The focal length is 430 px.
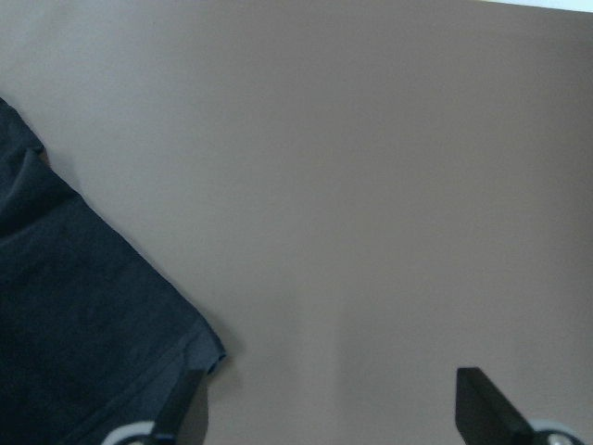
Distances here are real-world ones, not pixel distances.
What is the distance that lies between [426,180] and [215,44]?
0.19 m

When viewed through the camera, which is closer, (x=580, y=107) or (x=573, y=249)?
(x=573, y=249)

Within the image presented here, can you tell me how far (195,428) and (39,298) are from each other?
0.18 meters

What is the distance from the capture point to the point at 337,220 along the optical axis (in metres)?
0.27

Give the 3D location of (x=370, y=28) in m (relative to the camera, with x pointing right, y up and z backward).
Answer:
(0.055, 0.147, -0.327)

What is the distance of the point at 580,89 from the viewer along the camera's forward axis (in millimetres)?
307

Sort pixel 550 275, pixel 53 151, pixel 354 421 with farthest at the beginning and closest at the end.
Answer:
1. pixel 53 151
2. pixel 550 275
3. pixel 354 421

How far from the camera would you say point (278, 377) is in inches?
9.00

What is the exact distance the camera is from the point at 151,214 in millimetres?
265

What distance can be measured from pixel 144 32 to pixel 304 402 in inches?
11.42

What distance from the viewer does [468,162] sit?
28.2 cm

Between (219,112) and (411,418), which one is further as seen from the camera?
(219,112)

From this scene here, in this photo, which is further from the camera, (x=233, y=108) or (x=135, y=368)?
(x=233, y=108)

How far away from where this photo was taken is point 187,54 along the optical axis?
321mm

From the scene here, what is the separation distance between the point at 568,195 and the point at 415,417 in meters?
0.17

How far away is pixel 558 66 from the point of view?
1.034 feet

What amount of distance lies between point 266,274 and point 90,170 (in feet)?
0.45

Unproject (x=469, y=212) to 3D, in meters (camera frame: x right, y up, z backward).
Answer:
(0.107, 0.005, -0.268)

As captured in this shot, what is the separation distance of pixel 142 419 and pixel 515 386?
0.642 ft

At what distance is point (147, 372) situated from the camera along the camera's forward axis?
23.1 cm

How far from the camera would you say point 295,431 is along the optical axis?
0.21 m

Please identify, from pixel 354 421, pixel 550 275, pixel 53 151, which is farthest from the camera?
pixel 53 151

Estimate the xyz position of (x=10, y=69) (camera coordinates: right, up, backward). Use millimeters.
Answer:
(-214, 113, -317)
